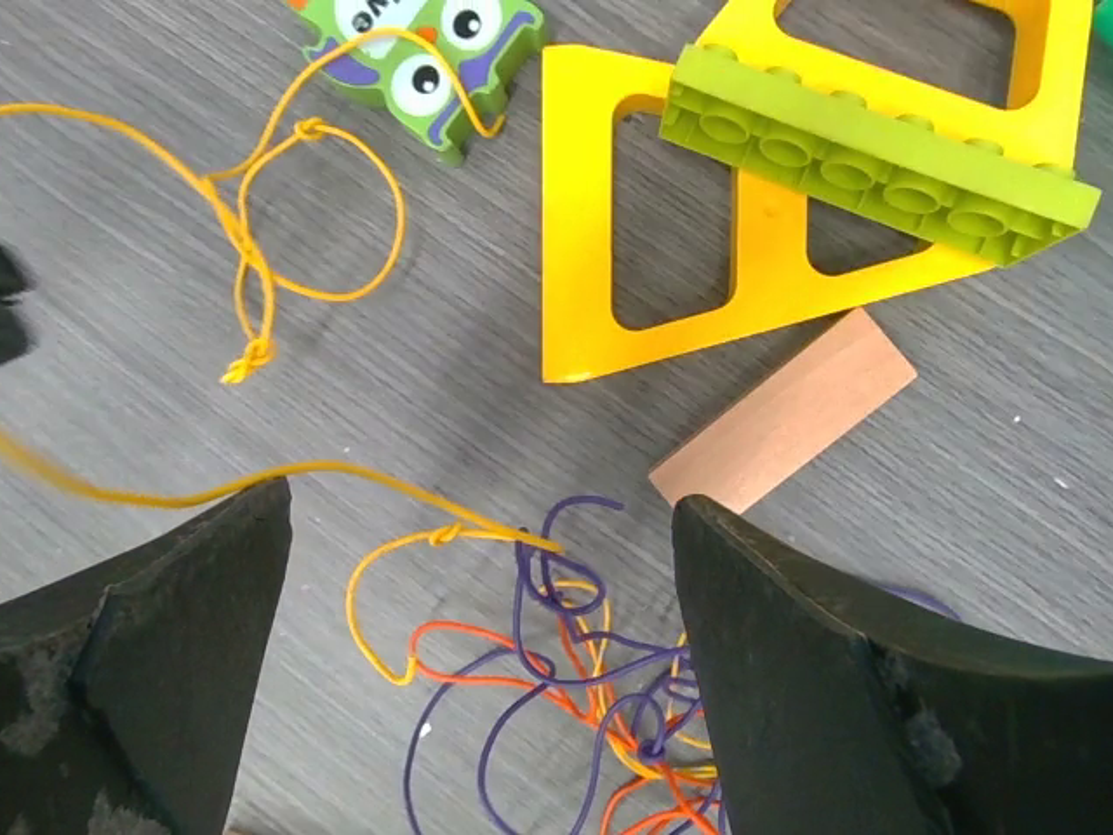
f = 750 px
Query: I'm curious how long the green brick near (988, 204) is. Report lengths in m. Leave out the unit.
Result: 0.10
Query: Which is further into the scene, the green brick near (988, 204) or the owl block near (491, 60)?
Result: owl block
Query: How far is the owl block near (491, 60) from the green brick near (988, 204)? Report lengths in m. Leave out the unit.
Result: 0.13
